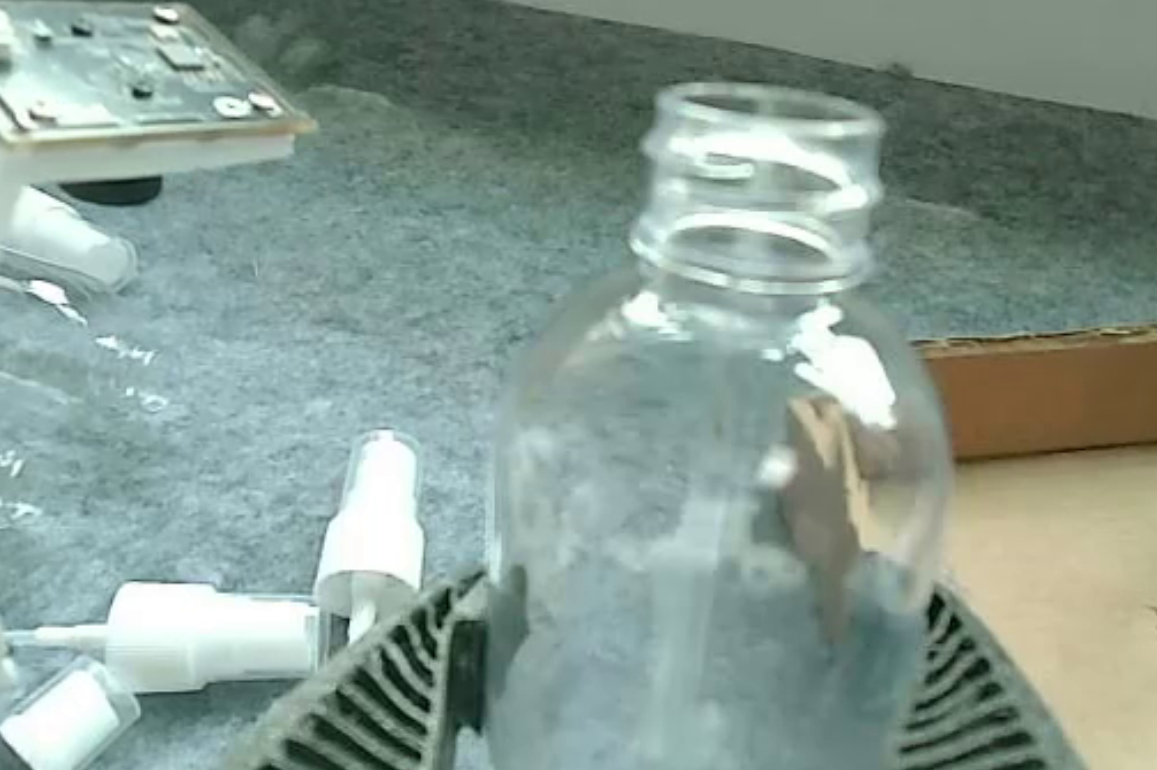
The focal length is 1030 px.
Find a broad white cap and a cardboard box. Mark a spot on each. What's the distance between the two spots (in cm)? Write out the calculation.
Broad white cap: at (65, 725), depth ≈ 20.2 cm
Cardboard box: at (1098, 442), depth ≈ 28.2 cm
Gap in the image plane ≈ 24.1 cm
Depth gap = 28.2 − 20.2 = 8.0 cm
Distance = √(gap in the image plane² + depth gap²) = √(24.1² + 8.0²) = 25.4 cm
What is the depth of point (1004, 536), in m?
0.26
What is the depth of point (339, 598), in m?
0.22
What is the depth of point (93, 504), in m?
0.25
